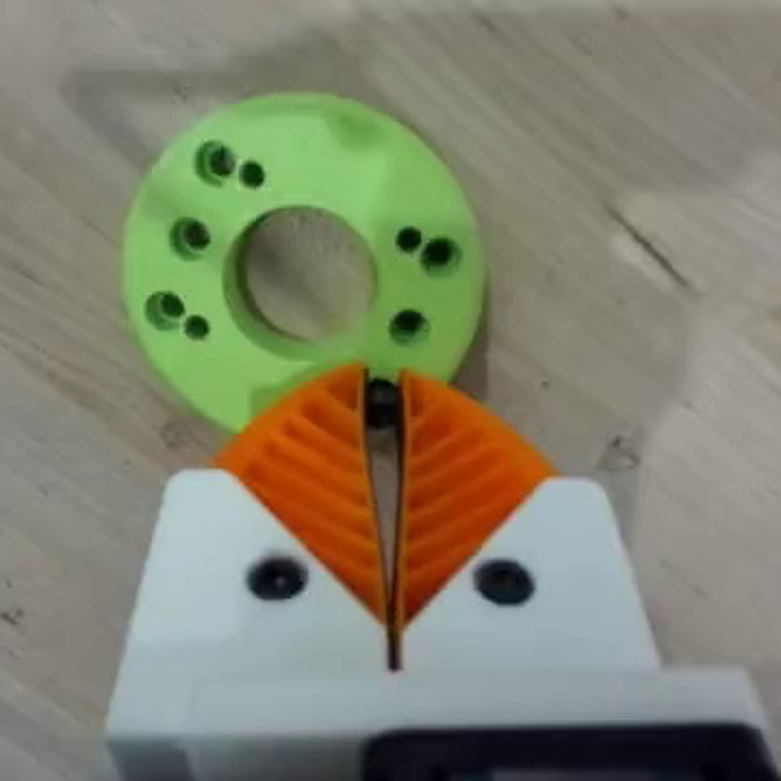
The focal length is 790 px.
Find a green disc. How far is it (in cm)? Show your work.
Pixel: (285, 150)
Endpoints: (124, 293), (470, 210)
Size in the image = √((470 − 124)² + (293 − 210)²) = 356 px
Actual size ≈ 8.6 cm
Distance from the camera = focal length × actual size ÷ size in the image = 790 × 8.6 ÷ 356 = 19.1 cm
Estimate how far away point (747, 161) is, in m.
0.200
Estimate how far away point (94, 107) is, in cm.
20.1
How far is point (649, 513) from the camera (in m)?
0.229
